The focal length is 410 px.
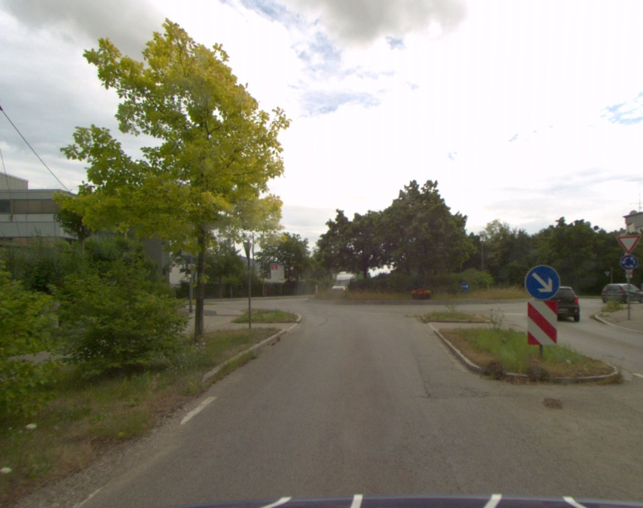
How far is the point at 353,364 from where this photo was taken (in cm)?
813

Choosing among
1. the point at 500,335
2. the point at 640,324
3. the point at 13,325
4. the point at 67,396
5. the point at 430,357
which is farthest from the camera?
the point at 640,324

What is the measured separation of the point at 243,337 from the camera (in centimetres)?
1128

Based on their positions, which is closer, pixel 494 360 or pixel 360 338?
pixel 494 360

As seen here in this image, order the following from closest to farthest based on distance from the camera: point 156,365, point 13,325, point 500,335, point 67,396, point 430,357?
point 13,325 → point 67,396 → point 156,365 → point 430,357 → point 500,335

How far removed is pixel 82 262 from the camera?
1712 cm

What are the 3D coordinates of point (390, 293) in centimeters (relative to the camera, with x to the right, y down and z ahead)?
(573, 314, 3196)

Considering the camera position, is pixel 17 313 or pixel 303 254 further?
pixel 303 254

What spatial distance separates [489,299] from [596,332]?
16.1 m

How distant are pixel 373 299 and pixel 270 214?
20.6m

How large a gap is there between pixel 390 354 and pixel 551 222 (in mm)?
47756

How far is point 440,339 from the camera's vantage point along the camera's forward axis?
35.6ft

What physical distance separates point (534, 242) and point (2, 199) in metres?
66.2

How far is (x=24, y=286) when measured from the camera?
14068mm

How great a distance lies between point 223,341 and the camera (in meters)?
10.9

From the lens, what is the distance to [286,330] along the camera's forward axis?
1452cm

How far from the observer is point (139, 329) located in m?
6.84

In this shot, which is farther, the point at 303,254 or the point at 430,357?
the point at 303,254

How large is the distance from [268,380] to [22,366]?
138 inches

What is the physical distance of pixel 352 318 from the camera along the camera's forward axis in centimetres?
1959

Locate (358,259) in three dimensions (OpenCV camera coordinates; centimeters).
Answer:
(377, 58, 3835)

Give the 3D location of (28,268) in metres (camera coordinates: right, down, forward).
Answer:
(-9.64, 0.55, 14.75)

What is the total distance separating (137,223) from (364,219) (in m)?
29.5
